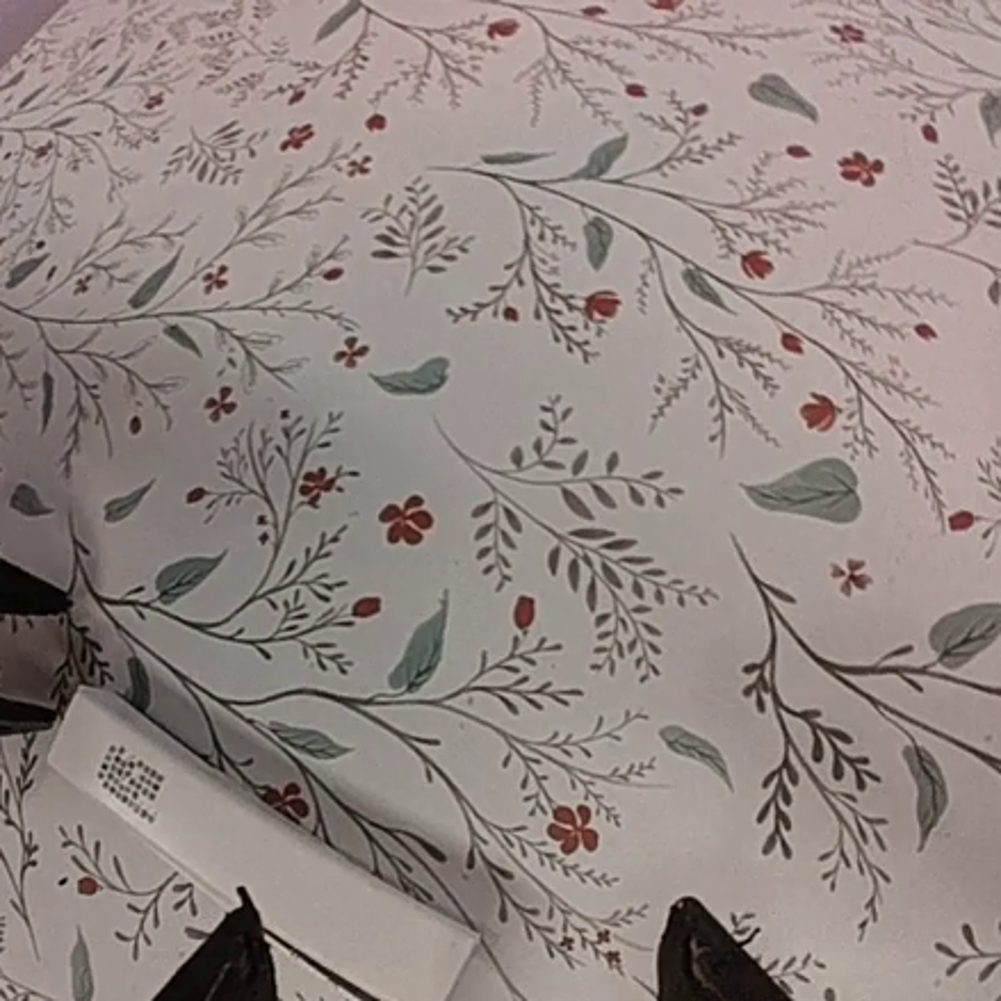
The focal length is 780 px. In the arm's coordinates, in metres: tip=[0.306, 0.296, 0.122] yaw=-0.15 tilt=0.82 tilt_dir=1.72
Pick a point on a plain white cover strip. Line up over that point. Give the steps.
Plain white cover strip: pixel (324, 906)
Going straight down, the gripper lands at: (587, 866)
Error right in the picture: about -0.064 m
Error up in the picture: about -0.010 m
Picture right, in the arm's axes = (cos(yaw), sin(yaw)) = (cos(-0.15), sin(-0.15)) = (0.989, -0.149)
Picture up, in the arm's axes = (-sin(yaw), cos(yaw)) = (0.149, 0.989)
Move = error right * picture right + error up * picture up = -0.064 * (0.989, -0.149) + (-0.010) * (0.149, 0.989) = (-0.065, 0.000) m
Goal = tip + move = (0.306, 0.296) + (-0.065, 0.000) = (0.241, 0.296) m
Length of the move = sqrt((-0.065)^2 + 0.000^2) = 0.065 m
Already lined up (within 0.02 m)? 0.065 >= 0.02, so no
